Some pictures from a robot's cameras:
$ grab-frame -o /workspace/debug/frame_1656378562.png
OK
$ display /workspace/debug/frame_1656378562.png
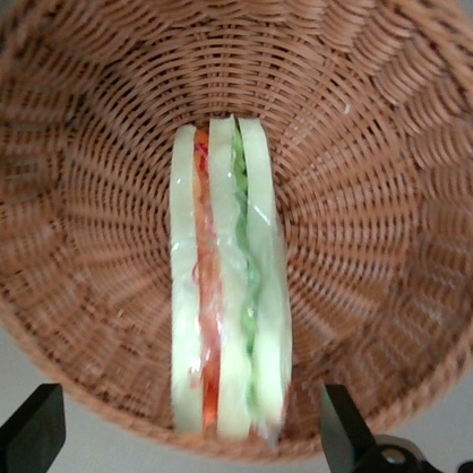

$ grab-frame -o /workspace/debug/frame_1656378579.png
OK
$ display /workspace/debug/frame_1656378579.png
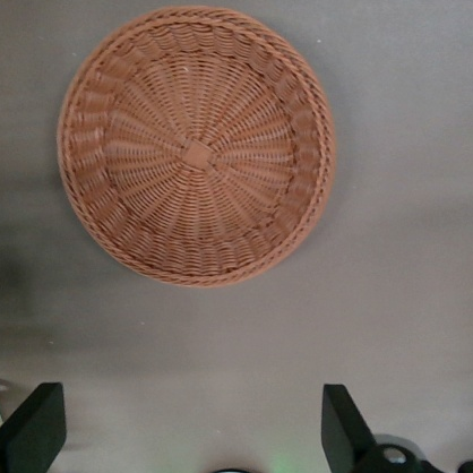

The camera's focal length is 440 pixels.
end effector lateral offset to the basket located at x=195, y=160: Left 24 millimeters.
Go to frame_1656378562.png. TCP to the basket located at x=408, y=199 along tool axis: 89 millimeters.
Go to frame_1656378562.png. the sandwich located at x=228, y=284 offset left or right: Right 12 millimeters.
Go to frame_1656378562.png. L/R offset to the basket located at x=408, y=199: Right 111 millimeters.
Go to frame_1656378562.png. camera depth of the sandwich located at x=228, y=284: 195 millimeters.
